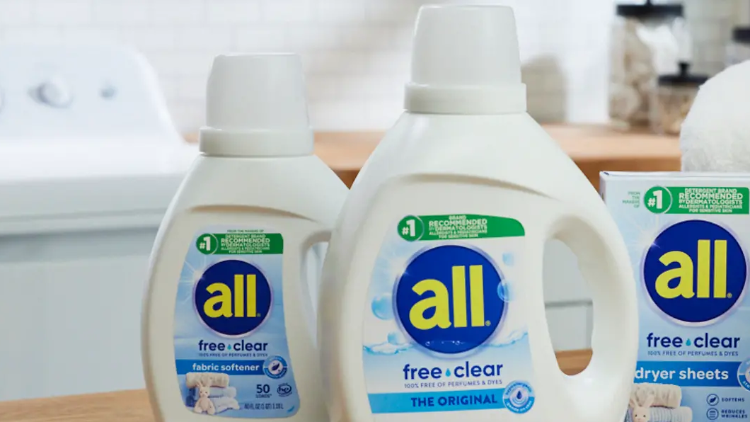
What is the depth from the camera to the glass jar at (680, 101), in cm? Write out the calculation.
Edges: (689, 63), (653, 130)
True span parallel to the image plane ≈ 13.0 cm
Apparent span = √((689 − 653)² + (130 − 63)²) = 76 px
Focal length ≈ 1370 px
Distance from the camera = focal length × true span ÷ apparent span = 1370 × 13.0 ÷ 76 = 234.3 cm
